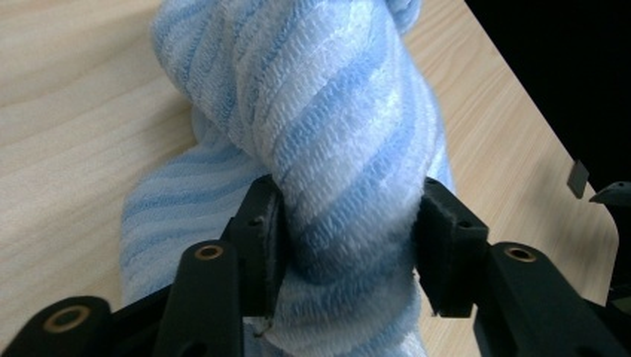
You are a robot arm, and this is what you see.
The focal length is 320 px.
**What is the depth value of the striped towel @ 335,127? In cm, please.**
8cm

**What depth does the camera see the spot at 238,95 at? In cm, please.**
9cm

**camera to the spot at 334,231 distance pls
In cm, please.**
8cm

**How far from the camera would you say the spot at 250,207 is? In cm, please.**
8cm

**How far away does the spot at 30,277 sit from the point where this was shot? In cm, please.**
12cm

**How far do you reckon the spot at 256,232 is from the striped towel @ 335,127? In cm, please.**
3cm

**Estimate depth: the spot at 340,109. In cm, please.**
8cm

